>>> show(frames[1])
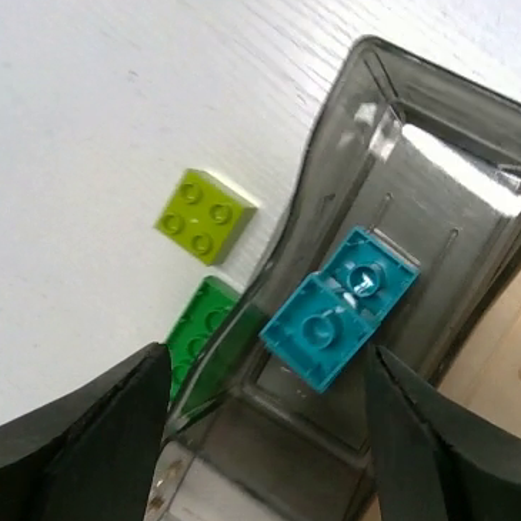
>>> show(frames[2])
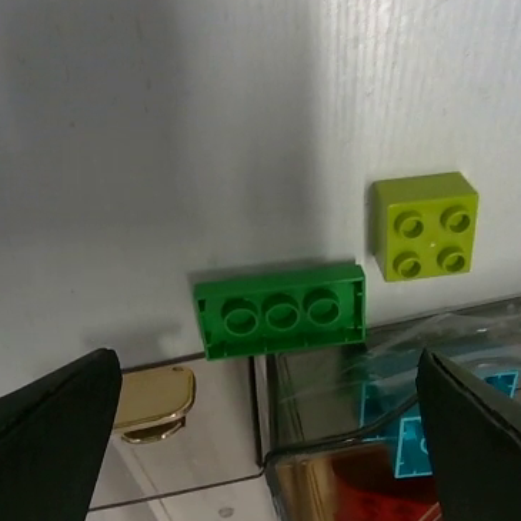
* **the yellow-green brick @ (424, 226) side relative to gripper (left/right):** Right
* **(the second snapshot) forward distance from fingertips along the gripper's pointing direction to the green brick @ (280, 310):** 5.1 cm
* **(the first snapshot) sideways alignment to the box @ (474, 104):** Right by 6.6 cm
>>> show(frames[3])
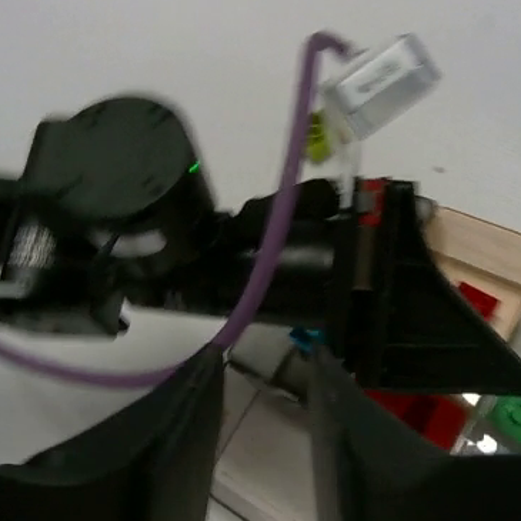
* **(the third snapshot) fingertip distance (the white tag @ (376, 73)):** 13.3 cm
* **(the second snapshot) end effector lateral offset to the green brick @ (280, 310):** Right by 0.2 cm
